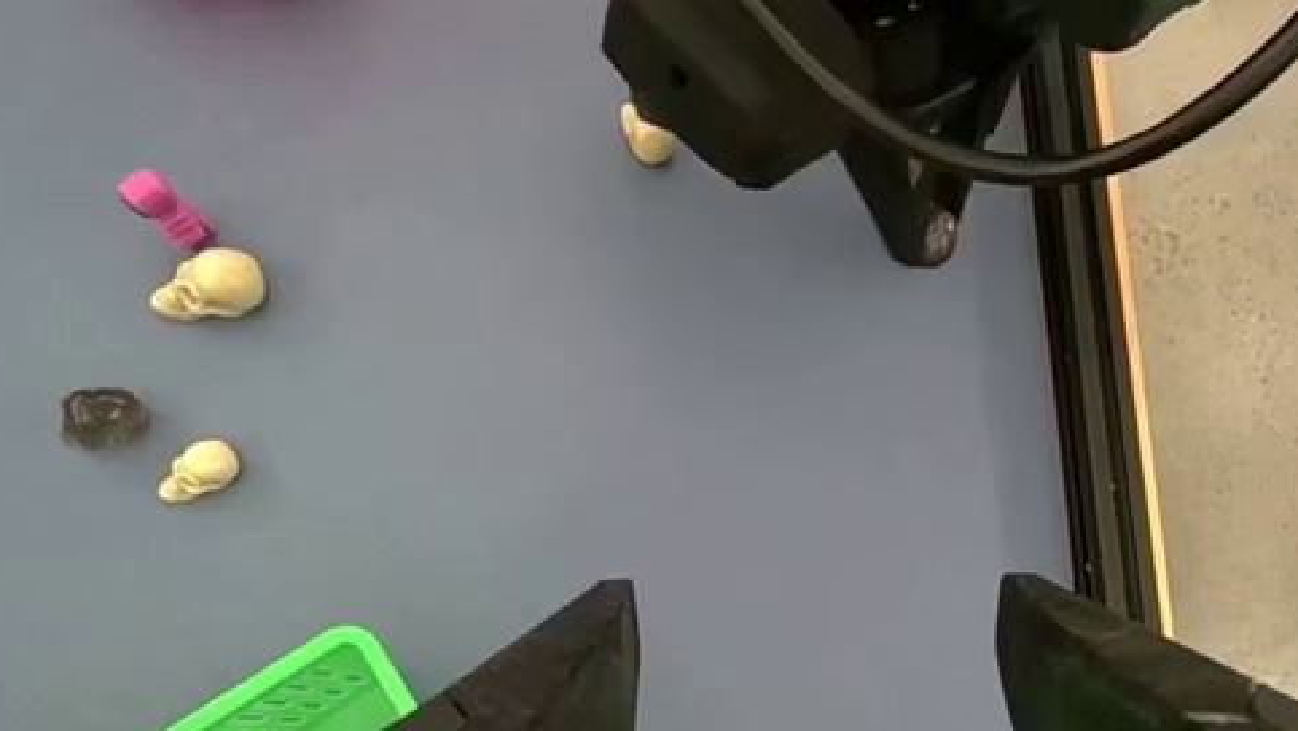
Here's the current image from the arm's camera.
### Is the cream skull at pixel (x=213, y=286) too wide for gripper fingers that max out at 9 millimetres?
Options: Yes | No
Yes

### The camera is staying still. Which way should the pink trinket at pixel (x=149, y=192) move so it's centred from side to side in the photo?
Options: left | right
right

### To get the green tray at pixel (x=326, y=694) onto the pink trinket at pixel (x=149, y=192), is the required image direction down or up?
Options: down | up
up

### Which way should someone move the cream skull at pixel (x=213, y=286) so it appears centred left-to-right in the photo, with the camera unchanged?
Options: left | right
right

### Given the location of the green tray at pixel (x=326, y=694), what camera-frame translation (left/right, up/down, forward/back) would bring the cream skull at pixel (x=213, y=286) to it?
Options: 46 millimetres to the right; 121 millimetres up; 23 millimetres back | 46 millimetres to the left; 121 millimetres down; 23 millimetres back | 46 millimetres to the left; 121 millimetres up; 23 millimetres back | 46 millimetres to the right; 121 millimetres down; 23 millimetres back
46 millimetres to the right; 121 millimetres down; 23 millimetres back

